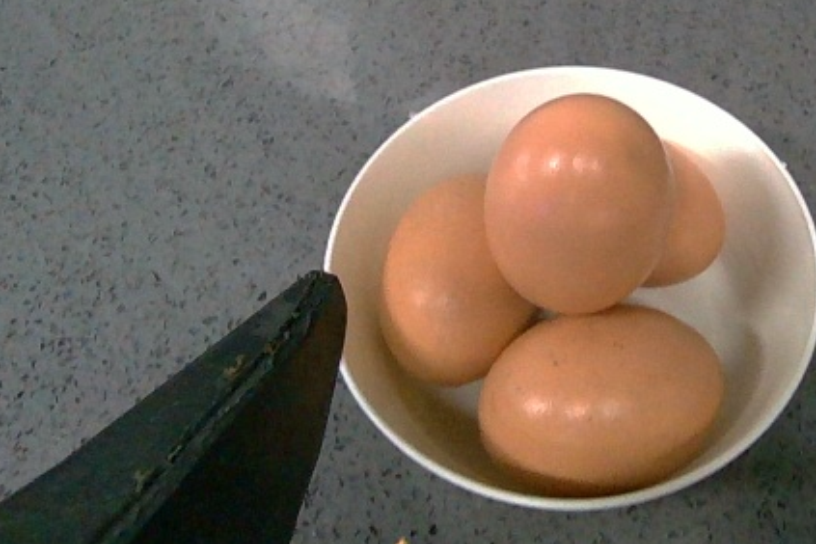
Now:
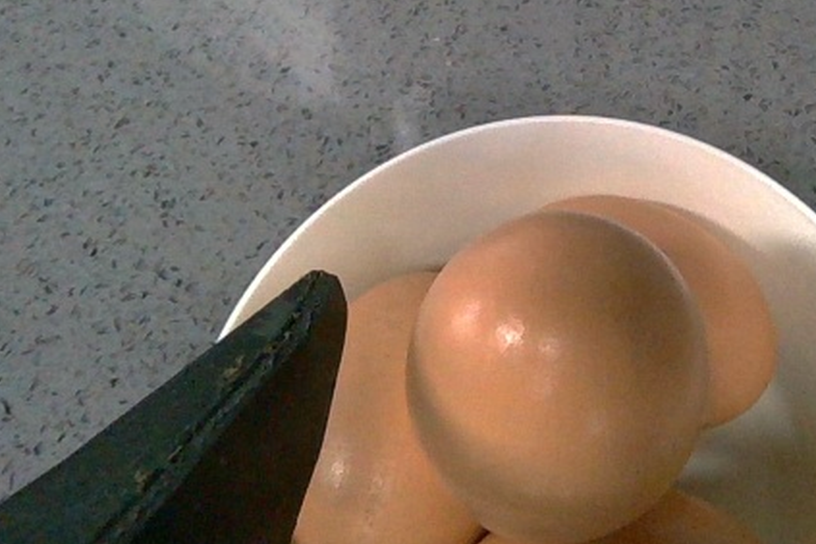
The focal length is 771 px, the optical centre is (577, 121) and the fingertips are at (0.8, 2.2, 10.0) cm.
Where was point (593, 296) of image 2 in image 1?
[605, 141]
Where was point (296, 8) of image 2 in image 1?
[361, 2]
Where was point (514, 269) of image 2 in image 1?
[554, 126]
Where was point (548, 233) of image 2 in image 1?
[578, 103]
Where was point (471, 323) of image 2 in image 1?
[527, 159]
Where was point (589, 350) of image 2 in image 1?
[602, 172]
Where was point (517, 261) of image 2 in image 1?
[557, 121]
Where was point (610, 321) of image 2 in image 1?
[614, 155]
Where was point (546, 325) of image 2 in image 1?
[576, 157]
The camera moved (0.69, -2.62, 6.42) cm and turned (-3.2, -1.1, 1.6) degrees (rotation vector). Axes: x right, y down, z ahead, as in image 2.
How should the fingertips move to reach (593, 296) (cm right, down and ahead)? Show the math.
In image 1: (605, 141)
Lens distortion: small
With the camera's turn undone = (605, 141) rotated by (3.2, 1.1, -1.6) degrees = (620, 97)
Shift in y = 97 − 296 = -199 px
Pixels from centre = 97 − 121 = -24 px
Depth = (focal length × move down − pixels from centre × move ahead) / shift = (771 × (-2.62) − (-24) × 6.42) / (-199) = (-2020.02 − (-154.08)) / (-199) = -1865.94 / (-199) = 9.4 cm
Right of the camera = (x − centre x) × depth / focal length = (593 − 577) × 9.4 / 771 = 0.2 cm
Down from the camera = (y − centre y) × depth / focal length = (296 − 121) × 9.4 / 771 = 2.1 cm
Offset = (right, down, depth) − fingertips = (0.2, 2.1, 9.4) − (0.8, 2.2, 10.0) = (-0.6, -0.1, -0.6) cm
Between the fingers? yes
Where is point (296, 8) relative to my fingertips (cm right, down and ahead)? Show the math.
In image 1: (361, 2)
Lens distortion: small
With the camera's turn undone = (361, 2) rotated by (3.2, 1.1, -1.6) degrees = (371, -36)
Shift in x = 371 − 296 = 75 px
Pixels from centre = 371 − 577 = -206 px
Depth = (focal length × move right − pixels from centre × move ahead) / shift = (771 × 0.69 − (-206) × 6.42) / 75 = (531.99 − (-1322.52)) / 75 = 1854.51 / 75 = 24.7 cm
Right of the camera = (x − centre x) × depth / focal length = (296 − 577) × 24.7 / 771 = -9.0 cm
Down from the camera = (y − centre y) × depth / focal length = (8 − 121) × 24.7 / 771 = -3.6 cm
Offset = (right, down, depth) − fingertips = (-9.0, -3.6, 24.7) − (0.8, 2.2, 10.0) = (-9.8, -5.8, 14.7) cm
Between the fingers? no
